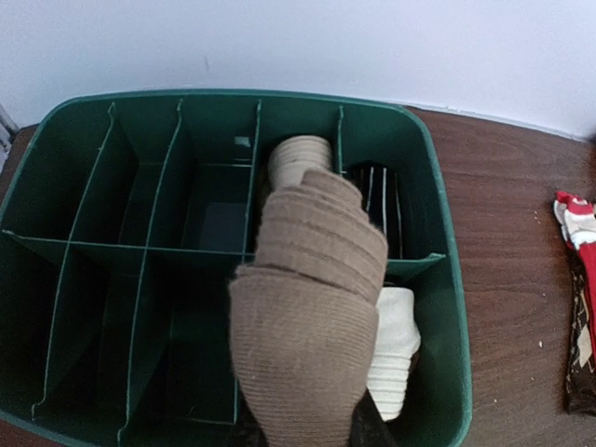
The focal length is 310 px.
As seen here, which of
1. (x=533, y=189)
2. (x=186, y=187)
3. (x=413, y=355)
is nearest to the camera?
(x=413, y=355)

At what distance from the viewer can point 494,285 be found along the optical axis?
0.26 meters

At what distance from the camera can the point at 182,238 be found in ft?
0.81

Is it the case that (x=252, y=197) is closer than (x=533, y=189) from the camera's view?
Yes

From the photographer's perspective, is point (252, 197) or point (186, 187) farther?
point (186, 187)

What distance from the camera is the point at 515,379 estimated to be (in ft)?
0.72

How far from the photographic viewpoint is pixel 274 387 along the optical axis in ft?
0.23

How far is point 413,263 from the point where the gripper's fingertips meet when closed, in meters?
0.12

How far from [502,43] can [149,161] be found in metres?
0.40

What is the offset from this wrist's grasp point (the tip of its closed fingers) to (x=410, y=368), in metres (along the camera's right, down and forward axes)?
(0.068, 0.037, 0.093)

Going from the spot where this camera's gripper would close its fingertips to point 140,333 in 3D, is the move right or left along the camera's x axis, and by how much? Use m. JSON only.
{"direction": "left", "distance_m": 0.099}

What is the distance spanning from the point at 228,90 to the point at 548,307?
36.1 centimetres

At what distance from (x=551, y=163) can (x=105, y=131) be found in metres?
0.54

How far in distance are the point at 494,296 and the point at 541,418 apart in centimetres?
13.7

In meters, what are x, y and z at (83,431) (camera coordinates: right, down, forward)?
(-0.125, 0.111, 0.120)

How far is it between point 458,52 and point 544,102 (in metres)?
0.19

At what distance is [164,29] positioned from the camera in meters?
0.23

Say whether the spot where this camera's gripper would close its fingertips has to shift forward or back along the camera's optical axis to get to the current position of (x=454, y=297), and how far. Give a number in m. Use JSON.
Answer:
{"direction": "forward", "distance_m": 0.071}

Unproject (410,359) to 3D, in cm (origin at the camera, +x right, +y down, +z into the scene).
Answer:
(6.2, 7.6, 17.1)

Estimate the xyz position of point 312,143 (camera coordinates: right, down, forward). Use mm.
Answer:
(4, -67, 230)

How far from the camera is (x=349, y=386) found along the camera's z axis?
0.07 meters

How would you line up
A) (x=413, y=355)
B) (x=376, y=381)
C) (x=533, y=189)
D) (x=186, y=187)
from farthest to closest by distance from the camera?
(x=533, y=189)
(x=186, y=187)
(x=413, y=355)
(x=376, y=381)

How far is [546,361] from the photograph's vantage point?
0.23m

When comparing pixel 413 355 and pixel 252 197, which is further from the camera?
pixel 252 197

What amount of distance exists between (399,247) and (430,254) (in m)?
0.05

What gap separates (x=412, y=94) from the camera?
339 millimetres

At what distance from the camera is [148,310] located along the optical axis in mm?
175
